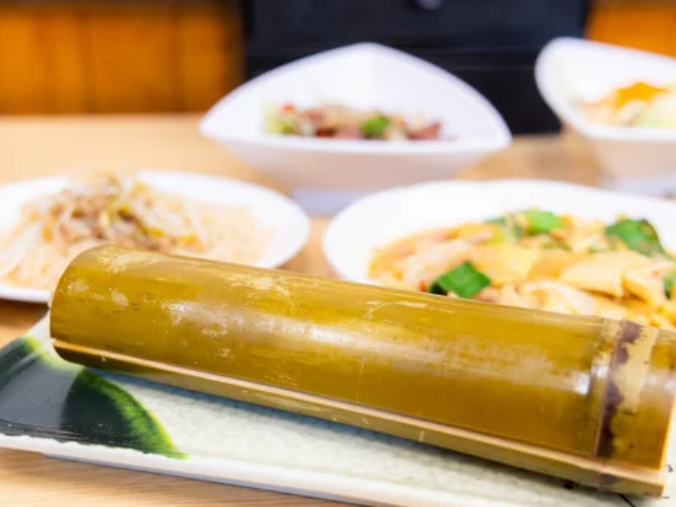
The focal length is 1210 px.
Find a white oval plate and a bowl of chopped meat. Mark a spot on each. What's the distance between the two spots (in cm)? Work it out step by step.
White oval plate: at (3, 204), depth ≈ 69.1 cm
Bowl of chopped meat: at (358, 122), depth ≈ 74.7 cm
Offset across the image ≈ 21.2 cm
Depth offset = 74.7 − 69.1 = 5.6 cm
Total distance = √(offset across the image² + depth offset²) = √(21.2² + 5.6²) = 21.9 cm
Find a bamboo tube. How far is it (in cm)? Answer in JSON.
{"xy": [387, 361], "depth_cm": 46.4}
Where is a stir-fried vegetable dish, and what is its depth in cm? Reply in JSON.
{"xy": [117, 227], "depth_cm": 64.1}
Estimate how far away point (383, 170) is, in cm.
69.7
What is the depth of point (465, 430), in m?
0.457
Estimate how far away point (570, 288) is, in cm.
56.1
